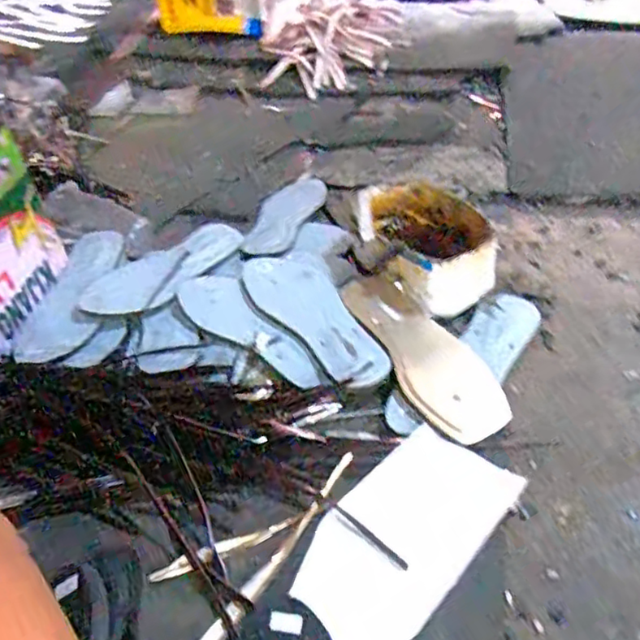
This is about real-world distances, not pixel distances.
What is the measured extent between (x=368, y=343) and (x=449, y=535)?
240 mm

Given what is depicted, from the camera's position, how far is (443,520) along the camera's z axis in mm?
554

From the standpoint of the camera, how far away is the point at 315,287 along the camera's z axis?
0.78m

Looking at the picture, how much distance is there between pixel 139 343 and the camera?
74.8 centimetres

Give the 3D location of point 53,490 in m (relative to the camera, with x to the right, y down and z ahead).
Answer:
(-0.243, 0.155, 0.564)

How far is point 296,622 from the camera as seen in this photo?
485 mm

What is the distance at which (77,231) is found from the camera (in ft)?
3.22

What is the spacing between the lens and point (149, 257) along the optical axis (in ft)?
2.77

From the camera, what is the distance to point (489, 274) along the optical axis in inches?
29.34

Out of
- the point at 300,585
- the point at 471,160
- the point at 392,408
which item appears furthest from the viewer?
the point at 471,160

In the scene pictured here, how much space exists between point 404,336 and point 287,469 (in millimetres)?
203

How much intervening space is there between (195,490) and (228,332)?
20.5 cm

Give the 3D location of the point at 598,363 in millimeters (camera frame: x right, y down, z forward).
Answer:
(311, 48, 690)

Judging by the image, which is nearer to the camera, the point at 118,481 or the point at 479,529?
the point at 479,529

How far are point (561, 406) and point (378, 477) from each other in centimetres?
21.1

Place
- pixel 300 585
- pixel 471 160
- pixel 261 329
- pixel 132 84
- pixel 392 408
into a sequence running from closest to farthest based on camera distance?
1. pixel 300 585
2. pixel 392 408
3. pixel 261 329
4. pixel 471 160
5. pixel 132 84

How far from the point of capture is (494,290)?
774 millimetres

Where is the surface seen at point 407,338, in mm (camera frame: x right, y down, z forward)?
(101, 21, 716)

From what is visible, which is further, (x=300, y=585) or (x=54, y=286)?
(x=54, y=286)

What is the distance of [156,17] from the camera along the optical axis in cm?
157.9

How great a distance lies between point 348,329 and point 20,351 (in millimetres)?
392

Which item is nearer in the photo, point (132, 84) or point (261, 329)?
point (261, 329)

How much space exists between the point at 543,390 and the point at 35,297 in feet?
2.06
